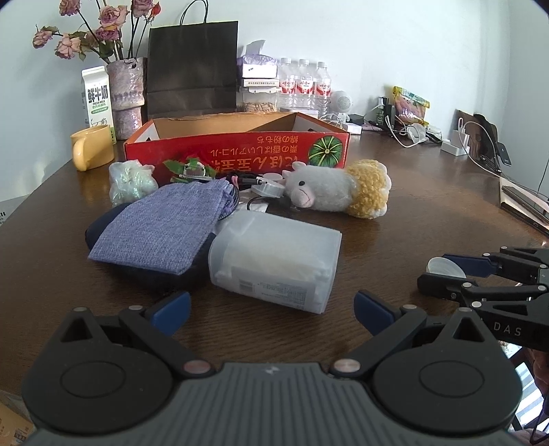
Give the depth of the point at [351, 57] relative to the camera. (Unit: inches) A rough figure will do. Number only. 29
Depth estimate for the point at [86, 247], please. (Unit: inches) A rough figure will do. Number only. 9
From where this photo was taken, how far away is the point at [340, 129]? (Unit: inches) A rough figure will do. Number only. 15
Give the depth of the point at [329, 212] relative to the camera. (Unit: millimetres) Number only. 296
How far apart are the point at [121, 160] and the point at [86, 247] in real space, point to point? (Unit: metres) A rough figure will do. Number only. 0.32
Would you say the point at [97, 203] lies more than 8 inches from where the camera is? yes
